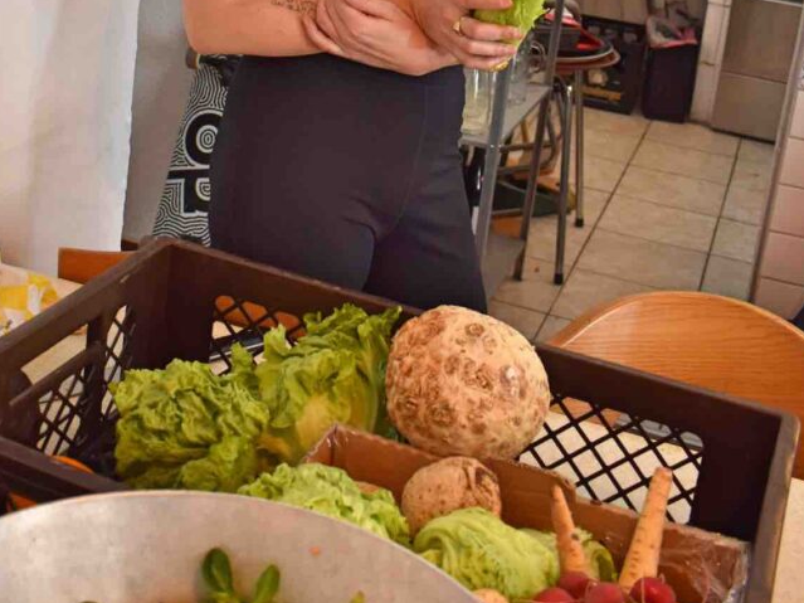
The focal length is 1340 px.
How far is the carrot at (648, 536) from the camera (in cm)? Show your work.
Opposite edges: (666, 468), (627, 591)
Actual size ≈ 9.8 cm
Size in the image = √((666 - 627)² + (591 - 468)²) = 129 px
Distance = focal length · actual size / size in the image = 1340 · 9.8 / 129 = 101.8 cm
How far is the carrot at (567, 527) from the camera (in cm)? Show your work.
Opposite edges: (561, 486), (576, 575)
Actual size ≈ 6.9 cm
Size in the image = √((576 - 561)² + (575 - 486)²) = 90 px
Distance = focal length · actual size / size in the image = 1340 · 6.9 / 90 = 102.7 cm
